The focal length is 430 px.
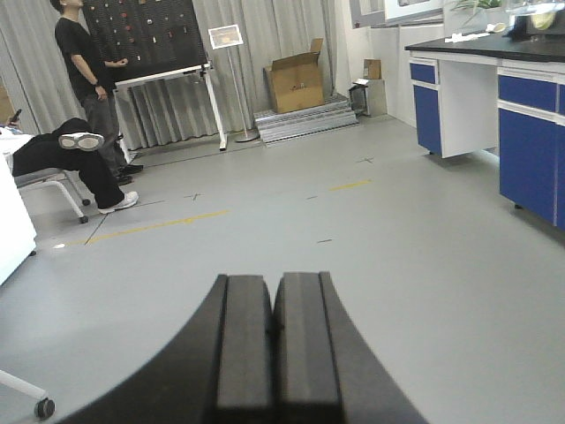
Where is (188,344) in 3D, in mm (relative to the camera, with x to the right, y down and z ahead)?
(-16, 30, 85)

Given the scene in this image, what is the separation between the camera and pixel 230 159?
391.0 centimetres

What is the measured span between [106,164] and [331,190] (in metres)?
1.551

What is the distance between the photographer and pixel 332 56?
4806 millimetres

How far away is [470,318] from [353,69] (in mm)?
3745

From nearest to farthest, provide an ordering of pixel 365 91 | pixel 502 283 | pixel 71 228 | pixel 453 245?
pixel 502 283
pixel 453 245
pixel 71 228
pixel 365 91

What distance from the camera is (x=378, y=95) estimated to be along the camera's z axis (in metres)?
4.407

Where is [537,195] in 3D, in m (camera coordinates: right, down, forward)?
(1.108, 0.013, 1.847)

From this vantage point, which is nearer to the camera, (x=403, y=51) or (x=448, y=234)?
(x=448, y=234)

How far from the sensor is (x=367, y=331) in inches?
59.48

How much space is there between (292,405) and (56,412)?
1640 millimetres

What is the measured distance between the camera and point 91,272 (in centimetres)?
229.7

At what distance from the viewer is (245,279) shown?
0.368ft

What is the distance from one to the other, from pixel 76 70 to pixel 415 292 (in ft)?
10.305

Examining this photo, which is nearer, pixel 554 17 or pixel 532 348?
pixel 532 348

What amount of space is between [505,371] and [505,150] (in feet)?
3.579

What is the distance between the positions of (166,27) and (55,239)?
2.134 m

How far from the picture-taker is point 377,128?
397.7cm

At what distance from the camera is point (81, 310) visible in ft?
6.387

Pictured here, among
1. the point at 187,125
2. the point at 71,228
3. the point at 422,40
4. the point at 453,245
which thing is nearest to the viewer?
the point at 453,245

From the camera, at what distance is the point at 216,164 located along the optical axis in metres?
3.834

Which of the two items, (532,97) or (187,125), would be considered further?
(187,125)

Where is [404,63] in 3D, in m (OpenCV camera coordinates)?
(1.114, -1.095, 3.712)
